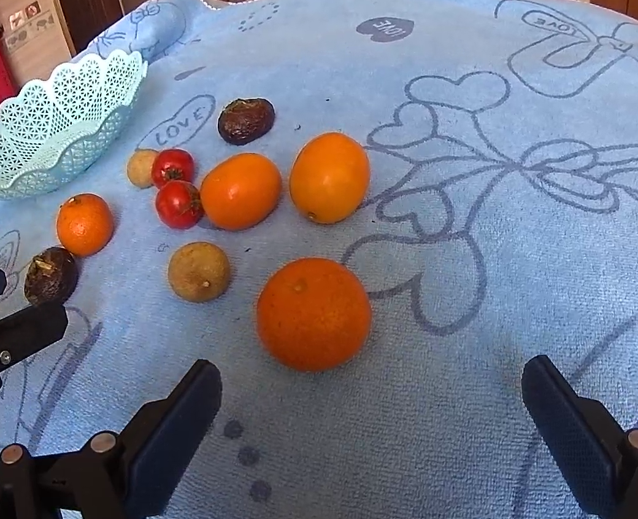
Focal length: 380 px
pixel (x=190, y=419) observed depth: 3.5 inches.
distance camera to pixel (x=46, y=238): 9.1 inches.
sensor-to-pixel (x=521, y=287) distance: 5.4 inches.
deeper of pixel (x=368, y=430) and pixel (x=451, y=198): Pixel (x=451, y=198).
